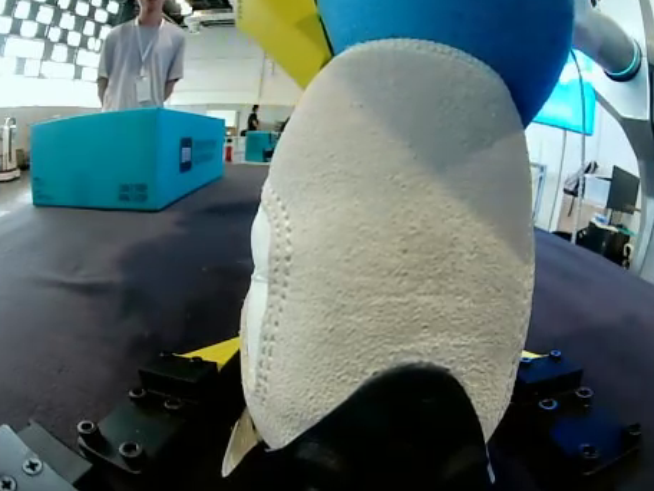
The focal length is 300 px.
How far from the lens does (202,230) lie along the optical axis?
12.69 inches

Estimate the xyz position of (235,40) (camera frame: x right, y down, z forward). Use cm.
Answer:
(-211.4, -431.1, 525.7)

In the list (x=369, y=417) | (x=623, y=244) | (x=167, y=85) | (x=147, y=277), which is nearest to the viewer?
(x=369, y=417)

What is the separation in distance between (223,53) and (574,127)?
648.5cm

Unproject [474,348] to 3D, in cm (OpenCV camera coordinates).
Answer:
(2.7, 2.0, 5.0)

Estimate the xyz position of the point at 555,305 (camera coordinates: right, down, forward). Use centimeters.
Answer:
(19.3, 5.6, 20.3)

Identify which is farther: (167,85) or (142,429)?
(167,85)

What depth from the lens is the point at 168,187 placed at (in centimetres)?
39.3

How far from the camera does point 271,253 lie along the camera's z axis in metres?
0.06

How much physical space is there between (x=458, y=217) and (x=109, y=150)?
45.1 cm

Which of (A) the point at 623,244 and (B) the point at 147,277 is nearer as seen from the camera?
(B) the point at 147,277

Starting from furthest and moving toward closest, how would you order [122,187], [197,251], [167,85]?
[167,85], [122,187], [197,251]

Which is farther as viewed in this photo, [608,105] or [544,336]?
[608,105]

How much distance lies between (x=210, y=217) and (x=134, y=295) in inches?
8.00

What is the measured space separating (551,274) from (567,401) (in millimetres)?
279

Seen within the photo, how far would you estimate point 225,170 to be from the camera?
806mm

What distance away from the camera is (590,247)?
1727mm

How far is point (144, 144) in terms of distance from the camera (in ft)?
1.09

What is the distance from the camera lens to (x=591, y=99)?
3.703 ft

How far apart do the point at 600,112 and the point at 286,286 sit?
3.42 metres

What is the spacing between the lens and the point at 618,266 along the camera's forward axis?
29.3 cm

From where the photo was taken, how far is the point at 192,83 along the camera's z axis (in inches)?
213.45

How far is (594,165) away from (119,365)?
3343mm
